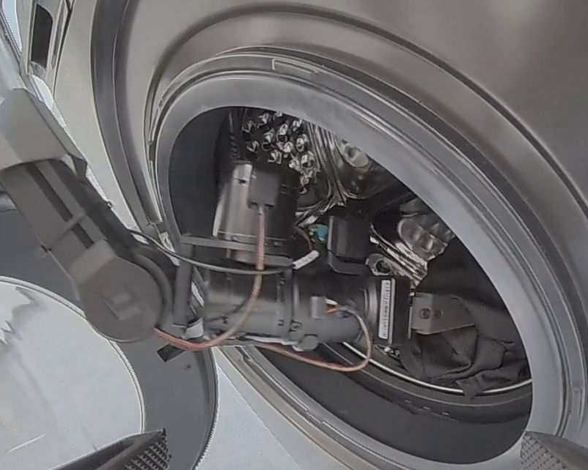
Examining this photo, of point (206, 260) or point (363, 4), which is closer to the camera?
point (363, 4)

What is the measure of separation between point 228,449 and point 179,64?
2.711 feet

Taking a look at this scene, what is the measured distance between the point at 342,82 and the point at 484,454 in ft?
0.781

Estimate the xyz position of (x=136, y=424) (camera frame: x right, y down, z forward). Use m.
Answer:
(-0.179, 0.209, 0.385)

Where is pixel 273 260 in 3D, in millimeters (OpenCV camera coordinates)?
(-13, 15, 235)

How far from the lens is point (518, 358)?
257mm

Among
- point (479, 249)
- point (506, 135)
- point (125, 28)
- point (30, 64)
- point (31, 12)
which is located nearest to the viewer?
point (506, 135)

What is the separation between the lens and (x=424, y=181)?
114mm

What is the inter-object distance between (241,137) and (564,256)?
239 mm

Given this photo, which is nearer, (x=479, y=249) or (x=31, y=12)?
(x=479, y=249)

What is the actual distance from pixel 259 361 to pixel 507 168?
0.333 m

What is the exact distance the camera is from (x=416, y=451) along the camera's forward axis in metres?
0.268

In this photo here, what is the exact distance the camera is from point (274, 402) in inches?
16.08

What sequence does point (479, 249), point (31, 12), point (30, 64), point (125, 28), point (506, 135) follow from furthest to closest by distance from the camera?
point (30, 64), point (31, 12), point (125, 28), point (479, 249), point (506, 135)

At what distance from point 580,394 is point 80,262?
0.259 metres

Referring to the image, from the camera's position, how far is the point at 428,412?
0.981ft

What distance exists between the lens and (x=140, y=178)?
324 mm

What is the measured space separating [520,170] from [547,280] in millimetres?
37

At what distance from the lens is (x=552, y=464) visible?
0.243 feet

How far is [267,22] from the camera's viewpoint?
5.13 inches

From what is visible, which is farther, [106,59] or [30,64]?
[30,64]

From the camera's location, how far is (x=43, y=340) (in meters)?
0.338

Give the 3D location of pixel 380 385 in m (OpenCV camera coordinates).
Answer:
(0.082, 0.146, 0.346)
